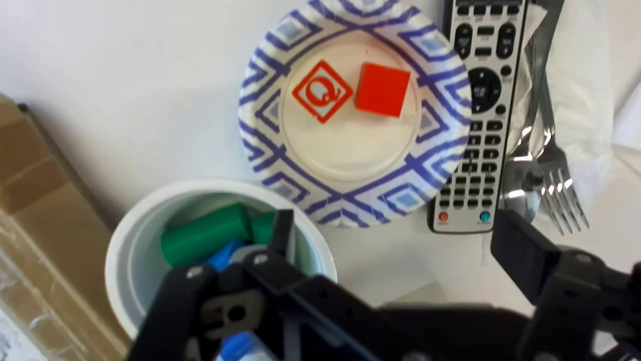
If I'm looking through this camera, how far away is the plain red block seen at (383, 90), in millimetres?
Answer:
246 mm
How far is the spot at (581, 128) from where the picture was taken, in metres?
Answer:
0.27 m
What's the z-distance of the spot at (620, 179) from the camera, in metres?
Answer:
0.28 m
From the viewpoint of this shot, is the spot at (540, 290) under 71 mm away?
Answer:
no
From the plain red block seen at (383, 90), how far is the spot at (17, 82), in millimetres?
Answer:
255 mm
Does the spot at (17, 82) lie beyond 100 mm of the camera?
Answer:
yes
